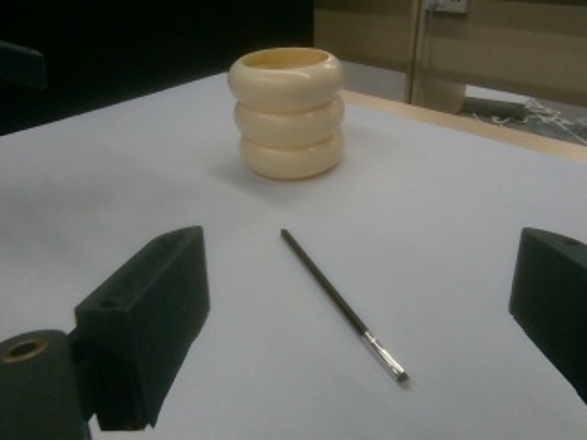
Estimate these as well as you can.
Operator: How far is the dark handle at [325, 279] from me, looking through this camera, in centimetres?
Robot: About 26.2 centimetres.
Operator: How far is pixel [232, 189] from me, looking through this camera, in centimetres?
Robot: About 37.2 centimetres.
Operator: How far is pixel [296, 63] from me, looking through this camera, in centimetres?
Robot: About 39.4 centimetres.
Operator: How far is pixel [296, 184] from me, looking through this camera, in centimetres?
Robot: About 37.2 centimetres.
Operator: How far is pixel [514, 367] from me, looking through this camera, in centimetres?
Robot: About 20.3 centimetres.
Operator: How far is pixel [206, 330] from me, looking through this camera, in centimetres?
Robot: About 24.1 centimetres.
